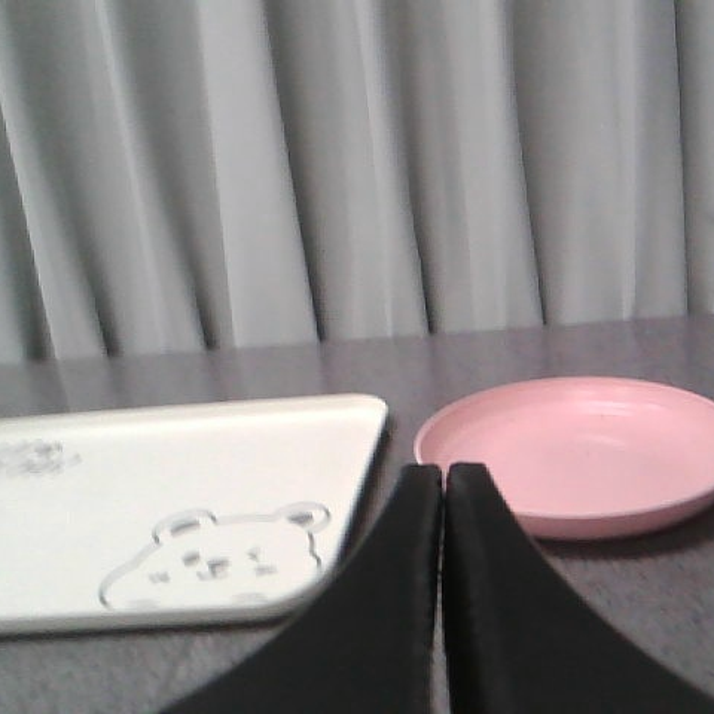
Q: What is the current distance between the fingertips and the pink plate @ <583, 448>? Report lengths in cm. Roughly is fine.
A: roughly 38 cm
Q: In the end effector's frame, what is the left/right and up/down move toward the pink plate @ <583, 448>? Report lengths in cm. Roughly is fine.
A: right 9 cm and down 17 cm
